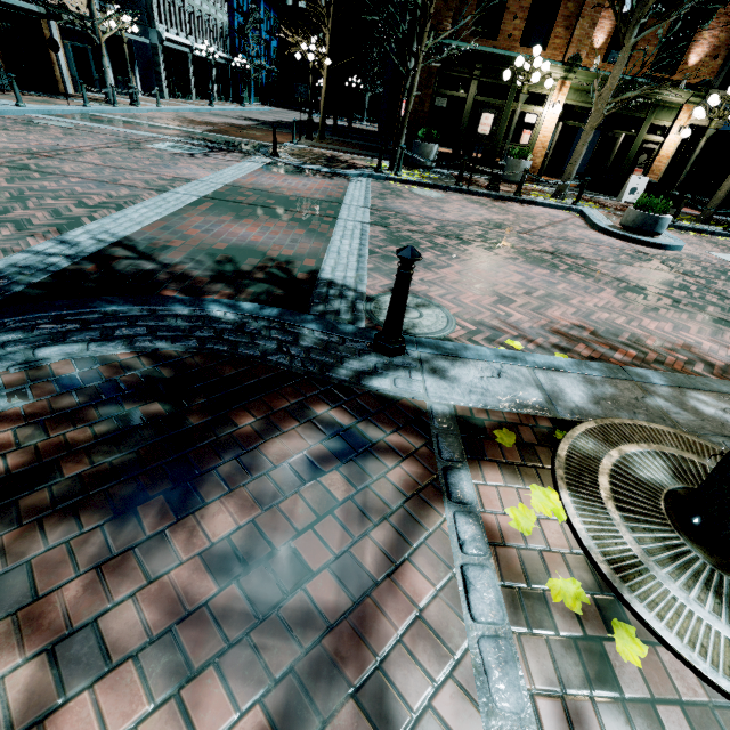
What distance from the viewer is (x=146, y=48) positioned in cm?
2448

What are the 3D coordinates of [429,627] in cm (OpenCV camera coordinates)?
(26, 108, 149)

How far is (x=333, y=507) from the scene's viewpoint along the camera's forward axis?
6.10ft

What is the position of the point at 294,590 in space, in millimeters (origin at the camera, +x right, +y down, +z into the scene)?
(-293, 941, 1525)

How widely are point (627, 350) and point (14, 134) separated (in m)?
13.7

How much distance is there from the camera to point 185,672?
1.26 metres

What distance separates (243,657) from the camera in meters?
1.32

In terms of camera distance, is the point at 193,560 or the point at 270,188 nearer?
the point at 193,560

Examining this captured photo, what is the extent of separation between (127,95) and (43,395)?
101ft

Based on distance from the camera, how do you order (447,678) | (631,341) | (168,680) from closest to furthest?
(168,680)
(447,678)
(631,341)

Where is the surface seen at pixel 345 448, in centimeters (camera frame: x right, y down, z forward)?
(-12, 50, 219)

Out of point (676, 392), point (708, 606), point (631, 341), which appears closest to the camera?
point (708, 606)

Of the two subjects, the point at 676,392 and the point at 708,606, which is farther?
the point at 676,392

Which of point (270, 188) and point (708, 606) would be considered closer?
point (708, 606)

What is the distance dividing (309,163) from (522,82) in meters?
6.64

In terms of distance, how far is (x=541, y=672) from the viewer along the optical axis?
1423 mm

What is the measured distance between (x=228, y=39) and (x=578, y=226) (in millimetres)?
42562

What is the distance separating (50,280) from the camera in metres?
3.51

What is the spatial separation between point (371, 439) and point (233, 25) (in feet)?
158

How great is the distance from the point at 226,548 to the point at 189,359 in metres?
1.65

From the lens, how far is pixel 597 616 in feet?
5.32

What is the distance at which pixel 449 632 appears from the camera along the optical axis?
1.49m

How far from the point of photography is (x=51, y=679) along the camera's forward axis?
3.93 ft
